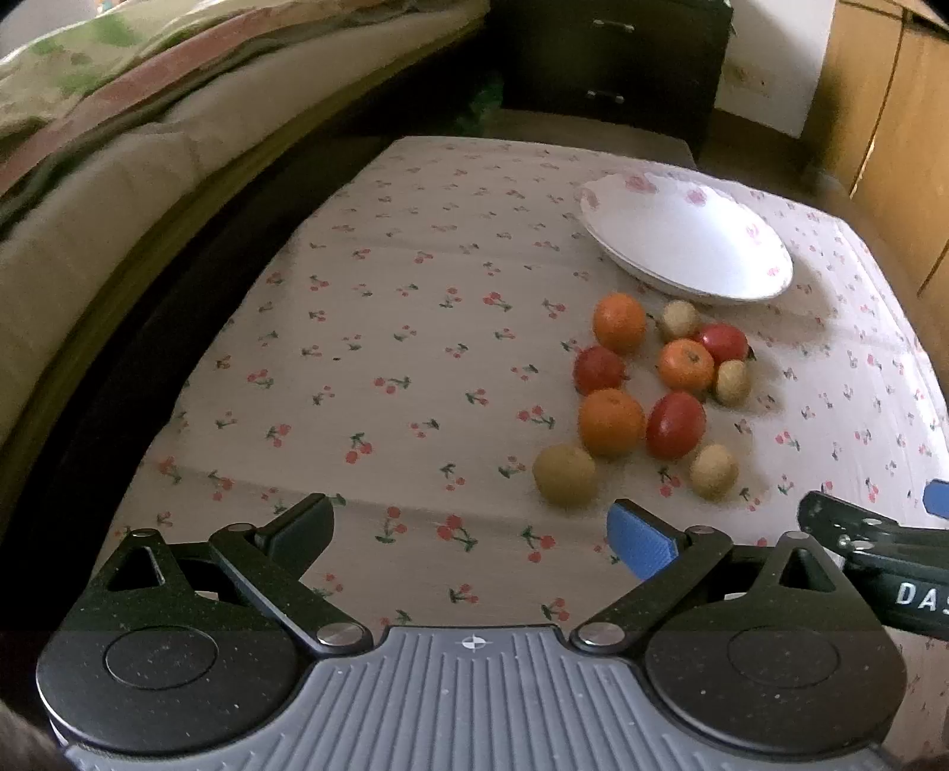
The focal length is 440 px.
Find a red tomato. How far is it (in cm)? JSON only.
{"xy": [677, 419], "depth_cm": 20.6}
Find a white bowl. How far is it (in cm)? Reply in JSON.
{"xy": [683, 239], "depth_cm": 32.8}
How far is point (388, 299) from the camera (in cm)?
28.4
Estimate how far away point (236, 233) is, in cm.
27.3
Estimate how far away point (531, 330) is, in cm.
27.1
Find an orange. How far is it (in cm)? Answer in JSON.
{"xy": [611, 424], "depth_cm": 20.3}
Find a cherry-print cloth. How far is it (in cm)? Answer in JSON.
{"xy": [390, 370], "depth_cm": 25.1}
